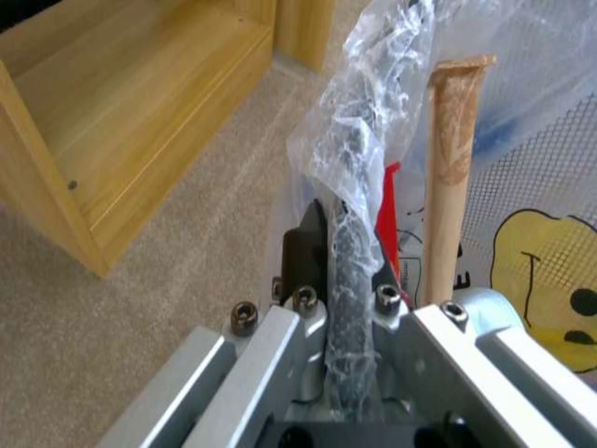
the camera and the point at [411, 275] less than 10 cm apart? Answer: no
